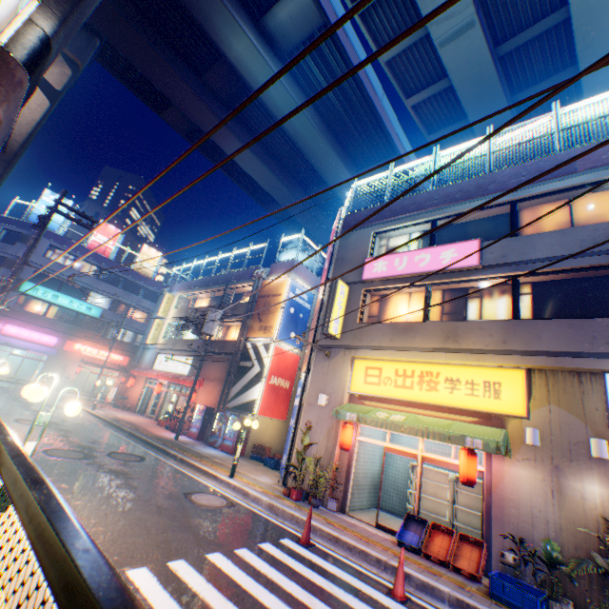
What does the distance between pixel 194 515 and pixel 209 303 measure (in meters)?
20.3

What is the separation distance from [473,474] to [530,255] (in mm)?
6868

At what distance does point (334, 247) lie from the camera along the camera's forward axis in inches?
671

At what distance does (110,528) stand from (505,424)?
32.7 feet

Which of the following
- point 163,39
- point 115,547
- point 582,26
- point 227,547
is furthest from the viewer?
point 163,39

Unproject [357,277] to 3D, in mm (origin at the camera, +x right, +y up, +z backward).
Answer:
(2383, 1224, -13742)

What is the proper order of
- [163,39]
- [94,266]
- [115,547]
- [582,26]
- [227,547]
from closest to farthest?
[115,547]
[227,547]
[582,26]
[163,39]
[94,266]

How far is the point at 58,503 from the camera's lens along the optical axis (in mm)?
889

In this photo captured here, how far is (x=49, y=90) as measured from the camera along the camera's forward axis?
64.5ft

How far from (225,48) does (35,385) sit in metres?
23.7

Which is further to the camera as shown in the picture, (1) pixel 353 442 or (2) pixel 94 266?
(2) pixel 94 266

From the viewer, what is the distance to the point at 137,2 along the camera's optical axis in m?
20.4

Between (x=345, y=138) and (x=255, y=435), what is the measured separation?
24.8 metres

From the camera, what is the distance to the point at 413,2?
16625 millimetres

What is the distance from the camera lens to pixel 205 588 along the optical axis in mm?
4934

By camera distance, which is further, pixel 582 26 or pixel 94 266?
pixel 94 266

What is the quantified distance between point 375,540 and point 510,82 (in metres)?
25.5

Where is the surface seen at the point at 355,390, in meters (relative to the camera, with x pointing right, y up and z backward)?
(1.95, -3.30, -11.68)

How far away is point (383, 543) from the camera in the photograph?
27.1ft

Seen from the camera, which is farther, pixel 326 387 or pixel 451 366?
pixel 326 387

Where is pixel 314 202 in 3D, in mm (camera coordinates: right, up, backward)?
(1140, 11674, -34750)

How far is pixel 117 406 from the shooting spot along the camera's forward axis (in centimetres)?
2708

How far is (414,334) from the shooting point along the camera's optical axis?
36.1 ft
